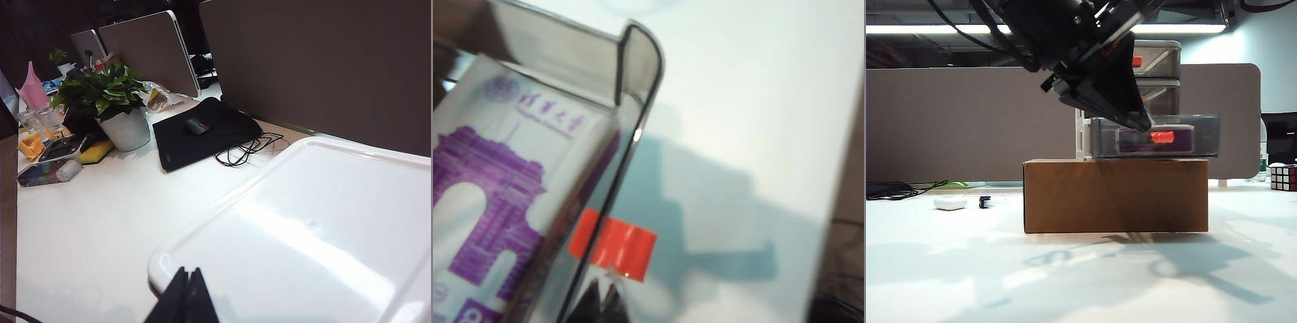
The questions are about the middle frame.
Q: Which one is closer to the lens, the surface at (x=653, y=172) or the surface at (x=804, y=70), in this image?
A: the surface at (x=653, y=172)
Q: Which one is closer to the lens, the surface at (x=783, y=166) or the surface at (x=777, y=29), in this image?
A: the surface at (x=783, y=166)
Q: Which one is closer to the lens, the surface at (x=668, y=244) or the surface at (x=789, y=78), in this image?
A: the surface at (x=668, y=244)
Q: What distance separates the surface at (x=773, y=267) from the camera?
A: ~23.5 cm
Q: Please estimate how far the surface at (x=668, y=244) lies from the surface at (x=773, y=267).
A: ~6.6 cm
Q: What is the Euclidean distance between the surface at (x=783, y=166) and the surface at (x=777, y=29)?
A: ~11.6 cm
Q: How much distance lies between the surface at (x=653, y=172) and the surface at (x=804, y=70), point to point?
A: ~14.3 cm
